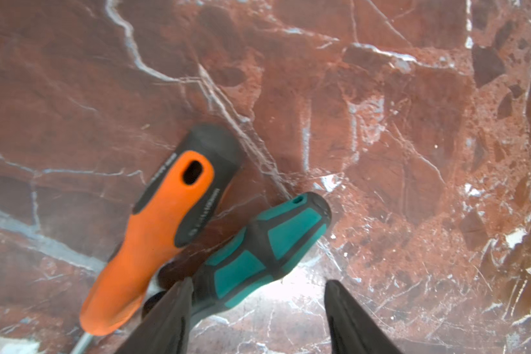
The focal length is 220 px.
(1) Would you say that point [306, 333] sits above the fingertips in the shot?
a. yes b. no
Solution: b. no
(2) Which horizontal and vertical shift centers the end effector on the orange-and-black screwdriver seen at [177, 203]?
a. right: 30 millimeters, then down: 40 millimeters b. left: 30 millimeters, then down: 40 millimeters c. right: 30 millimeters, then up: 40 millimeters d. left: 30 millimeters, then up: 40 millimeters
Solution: d. left: 30 millimeters, then up: 40 millimeters
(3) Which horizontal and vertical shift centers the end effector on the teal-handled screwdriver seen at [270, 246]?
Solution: Right: 6 millimeters, then up: 17 millimeters
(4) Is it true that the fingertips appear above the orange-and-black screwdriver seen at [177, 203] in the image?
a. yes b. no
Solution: b. no
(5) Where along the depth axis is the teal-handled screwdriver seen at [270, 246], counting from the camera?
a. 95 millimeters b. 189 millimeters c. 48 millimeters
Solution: a. 95 millimeters
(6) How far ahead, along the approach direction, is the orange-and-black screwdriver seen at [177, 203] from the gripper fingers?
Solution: 5 millimeters
